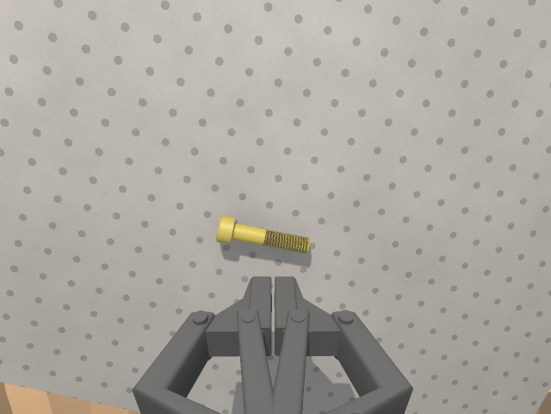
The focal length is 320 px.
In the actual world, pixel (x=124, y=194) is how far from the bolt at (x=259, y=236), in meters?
0.064 meters
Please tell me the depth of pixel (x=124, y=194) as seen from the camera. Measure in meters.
0.144 meters
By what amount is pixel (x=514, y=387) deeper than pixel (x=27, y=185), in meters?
0.041 meters
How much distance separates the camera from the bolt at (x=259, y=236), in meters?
0.142 meters
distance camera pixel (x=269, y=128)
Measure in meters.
0.141 meters
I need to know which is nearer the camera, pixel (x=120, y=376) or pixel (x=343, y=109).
pixel (x=343, y=109)
